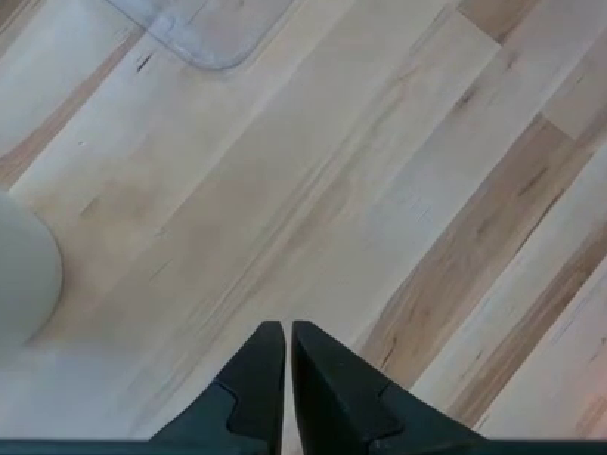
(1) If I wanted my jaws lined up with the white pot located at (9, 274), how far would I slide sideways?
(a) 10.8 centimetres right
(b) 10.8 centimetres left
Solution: (b)
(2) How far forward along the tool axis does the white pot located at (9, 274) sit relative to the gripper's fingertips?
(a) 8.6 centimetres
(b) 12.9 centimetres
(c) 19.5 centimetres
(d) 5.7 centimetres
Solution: (a)
